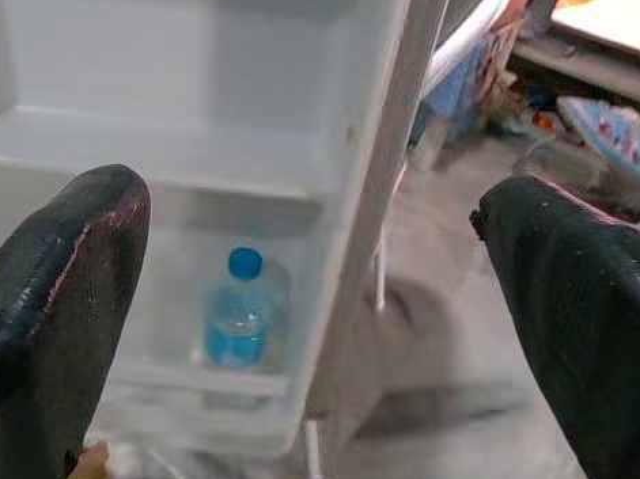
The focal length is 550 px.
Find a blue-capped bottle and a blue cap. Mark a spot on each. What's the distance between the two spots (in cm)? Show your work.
Blue-capped bottle: at (238, 303), depth ≈ 50.4 cm
Blue cap: at (243, 262), depth ≈ 49.1 cm
Difference in the image plane ≈ 4.0 cm
Depth difference = 50.4 - 49.1 = 1.3 cm
Distance = √(difference in the image plane² + depth difference²) = √(4.0² + 1.3²) = 4.2 cm
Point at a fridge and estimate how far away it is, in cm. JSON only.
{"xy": [211, 18], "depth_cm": 39.1}
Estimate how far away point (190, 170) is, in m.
0.414
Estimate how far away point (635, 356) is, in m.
0.062
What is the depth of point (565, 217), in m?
0.078
